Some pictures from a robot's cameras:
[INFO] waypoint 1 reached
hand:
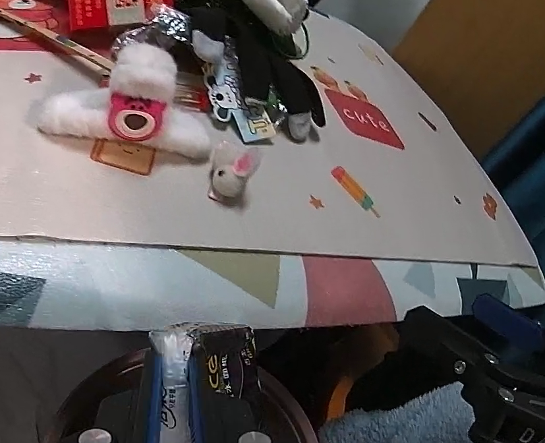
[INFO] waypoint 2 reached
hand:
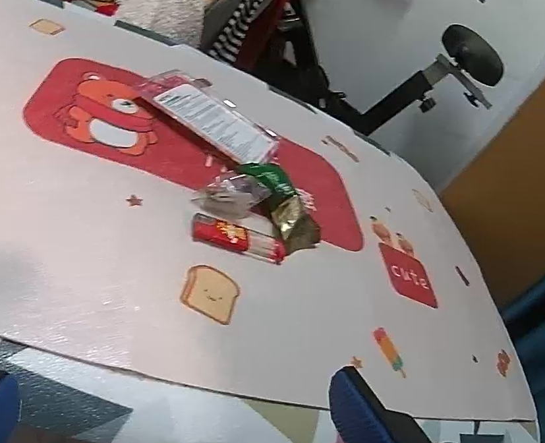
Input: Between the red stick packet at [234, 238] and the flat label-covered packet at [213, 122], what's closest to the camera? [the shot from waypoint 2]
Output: The red stick packet.
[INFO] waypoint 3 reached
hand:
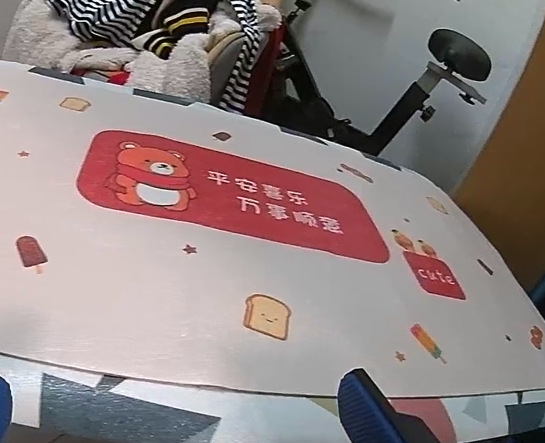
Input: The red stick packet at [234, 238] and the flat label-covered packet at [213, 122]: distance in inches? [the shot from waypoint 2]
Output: About 6.5 inches.
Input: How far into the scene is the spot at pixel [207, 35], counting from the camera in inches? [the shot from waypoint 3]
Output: About 31.0 inches.
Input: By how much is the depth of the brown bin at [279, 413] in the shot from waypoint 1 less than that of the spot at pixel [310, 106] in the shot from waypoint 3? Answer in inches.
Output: 31.5 inches.
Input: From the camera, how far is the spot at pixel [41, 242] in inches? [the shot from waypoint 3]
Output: About 11.5 inches.
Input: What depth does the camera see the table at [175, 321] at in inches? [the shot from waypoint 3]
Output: About 11.4 inches.
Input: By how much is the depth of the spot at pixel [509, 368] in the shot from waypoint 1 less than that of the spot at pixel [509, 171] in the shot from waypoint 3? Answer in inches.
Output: 25.8 inches.
